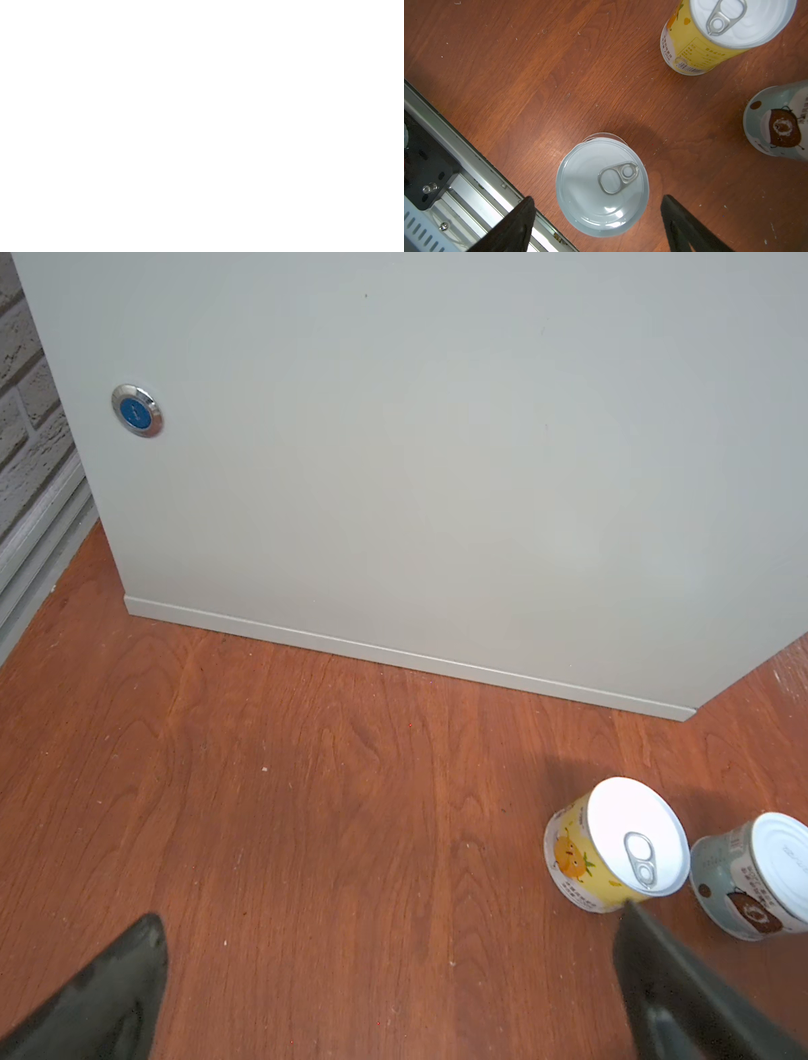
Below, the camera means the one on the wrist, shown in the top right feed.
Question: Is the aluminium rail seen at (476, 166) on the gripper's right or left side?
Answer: left

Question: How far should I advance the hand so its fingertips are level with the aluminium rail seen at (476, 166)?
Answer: around 8.4 centimeters

